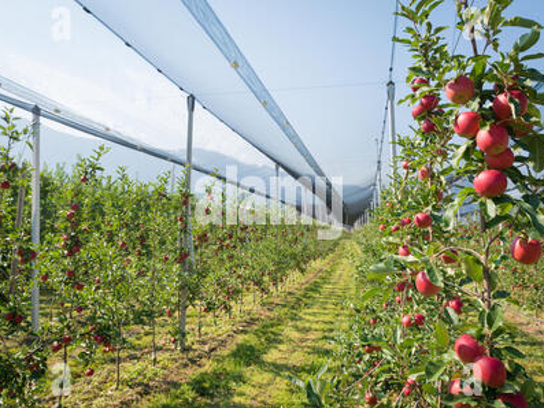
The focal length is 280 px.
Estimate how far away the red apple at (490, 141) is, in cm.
84.7
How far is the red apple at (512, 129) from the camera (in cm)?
88.9
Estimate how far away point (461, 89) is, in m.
0.951
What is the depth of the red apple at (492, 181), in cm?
86.3
